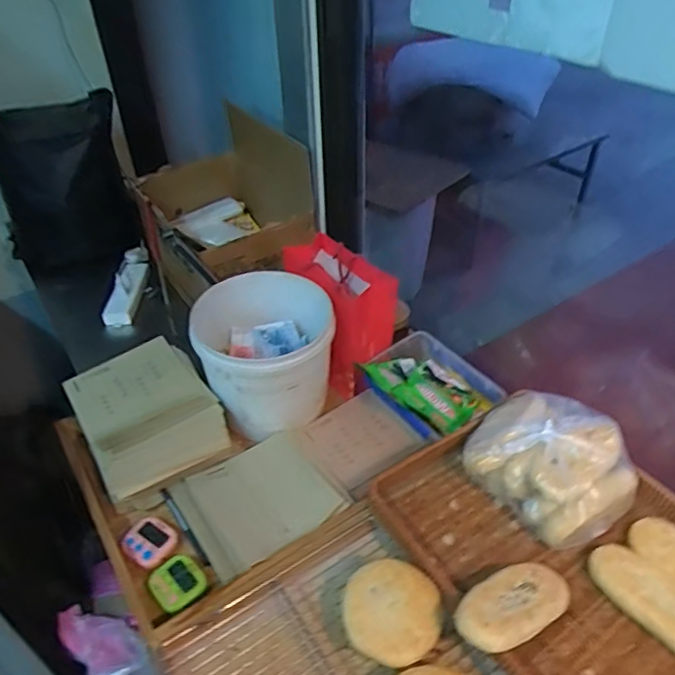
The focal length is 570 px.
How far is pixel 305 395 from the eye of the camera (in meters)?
0.89

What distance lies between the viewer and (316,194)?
107.9 cm

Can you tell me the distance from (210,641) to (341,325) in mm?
470

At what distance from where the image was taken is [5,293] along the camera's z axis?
1872 millimetres

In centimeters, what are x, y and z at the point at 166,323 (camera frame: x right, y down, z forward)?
(-38.7, -3.2, 128.6)

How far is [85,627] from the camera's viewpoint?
44.22 inches

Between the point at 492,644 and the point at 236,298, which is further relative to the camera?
the point at 236,298

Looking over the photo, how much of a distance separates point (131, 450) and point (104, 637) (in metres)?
0.56

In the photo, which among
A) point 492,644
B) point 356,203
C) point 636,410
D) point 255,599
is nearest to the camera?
point 492,644

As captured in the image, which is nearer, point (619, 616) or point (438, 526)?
point (619, 616)

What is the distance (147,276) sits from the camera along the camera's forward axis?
138.9 cm

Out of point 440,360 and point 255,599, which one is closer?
point 255,599

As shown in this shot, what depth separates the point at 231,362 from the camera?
2.706ft

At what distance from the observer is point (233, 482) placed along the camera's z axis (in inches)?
33.50

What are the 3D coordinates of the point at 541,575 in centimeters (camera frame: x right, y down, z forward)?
(23.1, 27.0, 64.4)

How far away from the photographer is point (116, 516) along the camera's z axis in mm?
844

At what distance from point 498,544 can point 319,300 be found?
1.546 feet

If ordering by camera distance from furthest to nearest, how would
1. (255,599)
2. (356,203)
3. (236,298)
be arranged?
(356,203), (236,298), (255,599)

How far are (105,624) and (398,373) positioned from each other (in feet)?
2.56

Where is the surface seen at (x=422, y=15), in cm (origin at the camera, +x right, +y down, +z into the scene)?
(11.3, -43.3, 76.3)

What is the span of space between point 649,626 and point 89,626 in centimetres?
100.8

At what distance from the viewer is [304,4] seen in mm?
852

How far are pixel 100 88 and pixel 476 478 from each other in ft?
4.60
